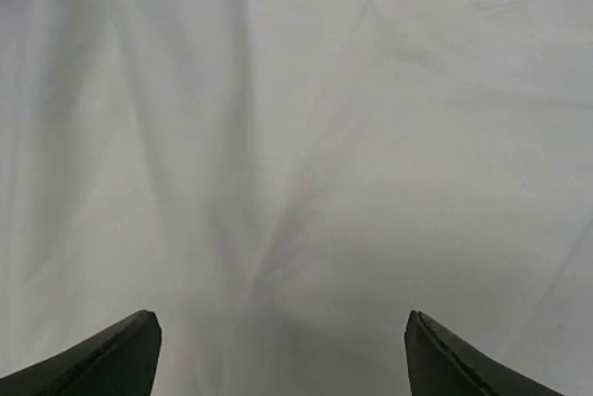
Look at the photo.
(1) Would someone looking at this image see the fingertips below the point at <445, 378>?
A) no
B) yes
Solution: A
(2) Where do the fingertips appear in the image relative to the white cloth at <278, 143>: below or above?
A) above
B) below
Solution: B
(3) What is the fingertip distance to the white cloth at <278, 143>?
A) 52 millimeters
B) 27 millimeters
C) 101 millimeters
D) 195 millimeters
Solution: C
